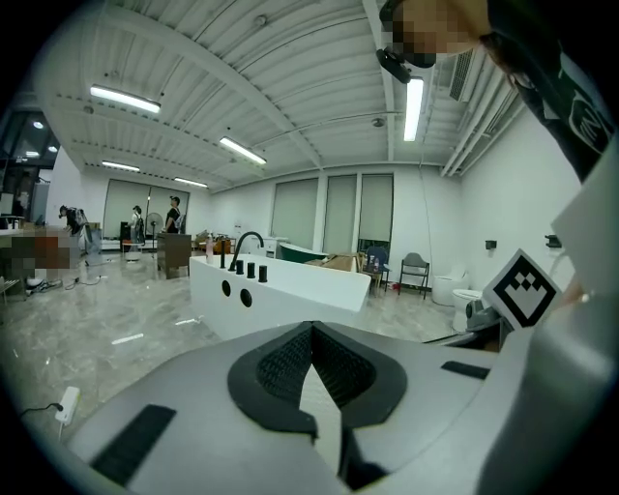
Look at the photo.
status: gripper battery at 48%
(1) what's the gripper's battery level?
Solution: 48%
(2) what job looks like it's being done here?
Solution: maybe something at the bathtub, but it's not clear
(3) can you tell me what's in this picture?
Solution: a fisheye view from a gripper shows a big white room with a white bathtub that has a black faucet, some chairs by the windows, and a few people around.
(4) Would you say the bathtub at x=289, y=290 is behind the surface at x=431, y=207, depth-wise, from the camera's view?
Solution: no
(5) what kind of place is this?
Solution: it's a large indoor room with white walls, a shiny tiled floor and long ceiling lights.
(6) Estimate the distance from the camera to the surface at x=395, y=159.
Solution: 8.6 feet
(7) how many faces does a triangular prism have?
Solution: a triangular prism has five faces, two triangles and three rectangles or parallelograms.
